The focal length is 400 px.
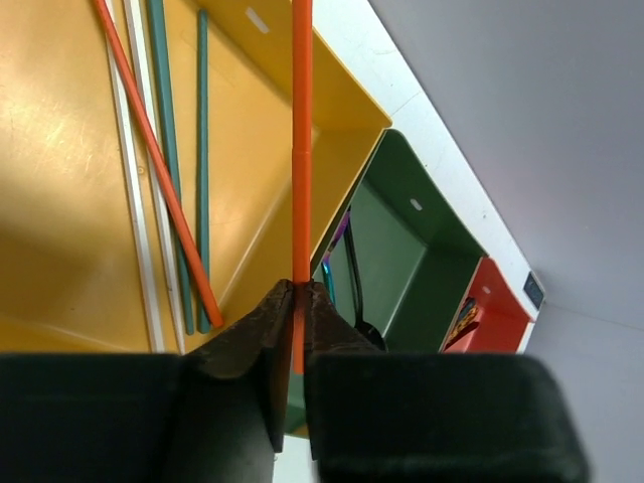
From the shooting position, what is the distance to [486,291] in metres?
0.449

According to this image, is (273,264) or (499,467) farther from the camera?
(273,264)

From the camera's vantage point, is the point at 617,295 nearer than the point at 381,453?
No

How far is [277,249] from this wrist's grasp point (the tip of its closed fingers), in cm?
10.3

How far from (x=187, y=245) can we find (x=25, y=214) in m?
0.078

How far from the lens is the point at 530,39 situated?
0.868ft

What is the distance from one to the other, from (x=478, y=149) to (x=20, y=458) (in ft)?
1.433

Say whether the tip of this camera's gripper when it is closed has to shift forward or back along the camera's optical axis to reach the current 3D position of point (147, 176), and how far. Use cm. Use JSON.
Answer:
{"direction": "forward", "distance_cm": 6.4}

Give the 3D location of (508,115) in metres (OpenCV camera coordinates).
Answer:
(0.169, -0.113, 0.340)

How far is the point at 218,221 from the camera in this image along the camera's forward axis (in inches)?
9.71

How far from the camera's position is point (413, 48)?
322 mm

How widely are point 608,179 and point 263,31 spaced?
33.3cm

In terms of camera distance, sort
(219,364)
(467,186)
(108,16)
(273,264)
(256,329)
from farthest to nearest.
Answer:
(467,186) > (273,264) > (108,16) > (256,329) > (219,364)

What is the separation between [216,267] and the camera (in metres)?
0.251

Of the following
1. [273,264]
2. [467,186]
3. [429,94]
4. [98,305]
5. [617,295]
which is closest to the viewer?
[98,305]

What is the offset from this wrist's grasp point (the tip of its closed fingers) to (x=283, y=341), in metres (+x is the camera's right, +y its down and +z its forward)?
(-0.003, 0.008, -0.047)

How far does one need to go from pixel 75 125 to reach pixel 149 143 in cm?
3.4

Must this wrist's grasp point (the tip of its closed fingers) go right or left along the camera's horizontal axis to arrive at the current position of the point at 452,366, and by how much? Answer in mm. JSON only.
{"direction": "right", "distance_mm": 17}

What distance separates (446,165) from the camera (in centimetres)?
40.7

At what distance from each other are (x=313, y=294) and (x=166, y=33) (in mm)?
170

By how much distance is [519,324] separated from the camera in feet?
1.613

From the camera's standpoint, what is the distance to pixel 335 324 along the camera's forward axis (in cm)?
9.8

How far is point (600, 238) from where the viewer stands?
452 millimetres

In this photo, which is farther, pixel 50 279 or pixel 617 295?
pixel 617 295

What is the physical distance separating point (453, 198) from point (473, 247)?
0.094 m

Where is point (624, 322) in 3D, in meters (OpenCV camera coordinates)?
(0.517, 0.129, 0.651)

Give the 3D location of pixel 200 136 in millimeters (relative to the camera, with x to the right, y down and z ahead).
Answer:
(-66, -63, 227)
